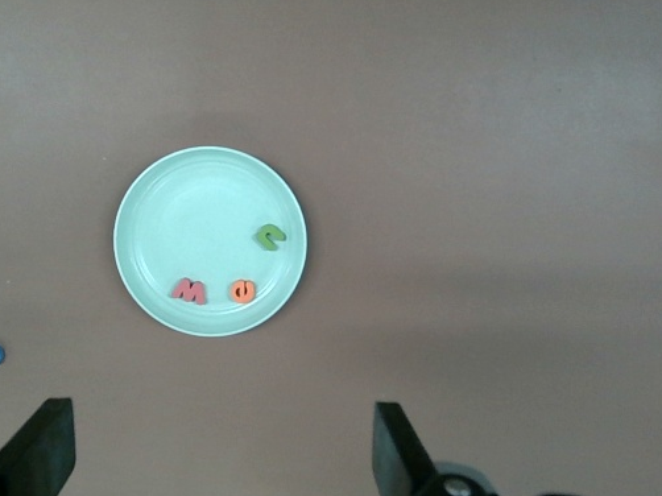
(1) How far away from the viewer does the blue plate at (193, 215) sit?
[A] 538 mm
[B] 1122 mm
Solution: [A]
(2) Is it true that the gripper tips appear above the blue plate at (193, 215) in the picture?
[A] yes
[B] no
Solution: [B]
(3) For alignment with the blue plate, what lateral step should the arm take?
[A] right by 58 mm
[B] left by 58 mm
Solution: [B]
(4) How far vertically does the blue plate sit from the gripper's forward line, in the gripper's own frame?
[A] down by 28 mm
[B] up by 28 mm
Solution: [B]
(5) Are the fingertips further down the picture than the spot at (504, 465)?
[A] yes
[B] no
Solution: [B]
